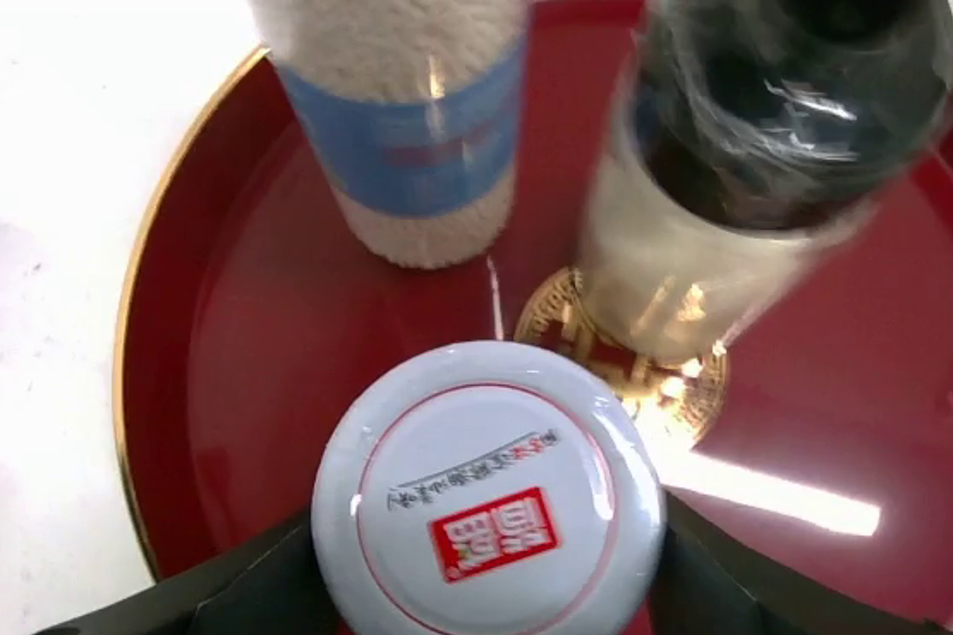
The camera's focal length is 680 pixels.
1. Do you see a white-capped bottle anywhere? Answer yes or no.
yes
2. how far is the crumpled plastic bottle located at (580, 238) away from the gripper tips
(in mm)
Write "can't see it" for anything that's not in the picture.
can't see it
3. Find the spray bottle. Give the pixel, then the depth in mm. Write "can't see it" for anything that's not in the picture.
can't see it
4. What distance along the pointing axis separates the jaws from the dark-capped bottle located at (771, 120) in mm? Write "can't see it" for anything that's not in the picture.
32 millimetres
